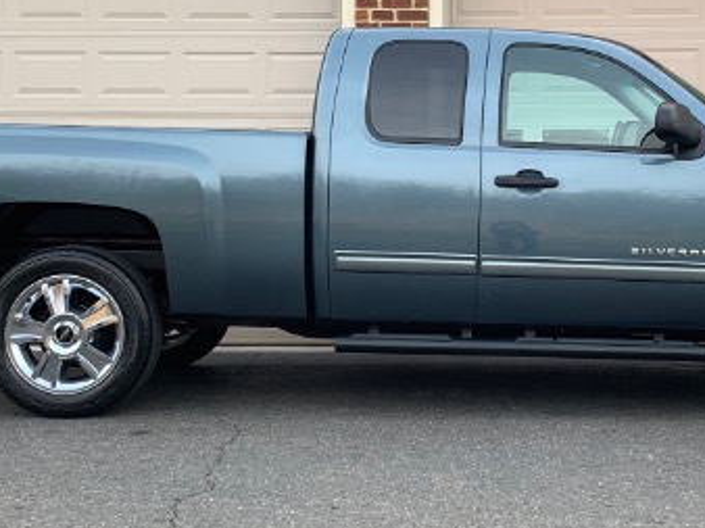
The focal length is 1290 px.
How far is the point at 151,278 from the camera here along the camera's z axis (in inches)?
262

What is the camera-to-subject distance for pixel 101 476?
5178 mm

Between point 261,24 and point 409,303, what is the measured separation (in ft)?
13.0

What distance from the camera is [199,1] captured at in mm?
9594

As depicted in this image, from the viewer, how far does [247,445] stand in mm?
5737

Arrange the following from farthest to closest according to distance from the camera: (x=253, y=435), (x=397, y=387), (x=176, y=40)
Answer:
1. (x=176, y=40)
2. (x=397, y=387)
3. (x=253, y=435)

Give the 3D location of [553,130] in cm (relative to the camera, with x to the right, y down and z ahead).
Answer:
(98, -65, 623)

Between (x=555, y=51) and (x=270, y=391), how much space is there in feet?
8.05

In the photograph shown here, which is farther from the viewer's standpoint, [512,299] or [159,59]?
[159,59]

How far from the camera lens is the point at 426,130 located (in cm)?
625

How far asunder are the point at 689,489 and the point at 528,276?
1.53 metres

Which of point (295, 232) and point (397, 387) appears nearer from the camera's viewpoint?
point (295, 232)

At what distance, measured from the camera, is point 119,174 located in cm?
625

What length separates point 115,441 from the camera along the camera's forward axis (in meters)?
5.86

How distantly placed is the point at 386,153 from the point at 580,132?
956 millimetres

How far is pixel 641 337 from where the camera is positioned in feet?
20.6

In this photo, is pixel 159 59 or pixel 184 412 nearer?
pixel 184 412

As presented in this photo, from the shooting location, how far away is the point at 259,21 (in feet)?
31.3

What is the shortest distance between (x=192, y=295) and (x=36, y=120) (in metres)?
3.91

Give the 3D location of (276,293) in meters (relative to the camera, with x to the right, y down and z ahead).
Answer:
(-0.37, 0.14, 6.30)

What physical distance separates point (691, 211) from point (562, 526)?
2163mm

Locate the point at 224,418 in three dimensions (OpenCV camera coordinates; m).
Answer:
(-0.62, 0.75, 6.40)

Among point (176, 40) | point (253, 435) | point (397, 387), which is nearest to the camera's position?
point (253, 435)
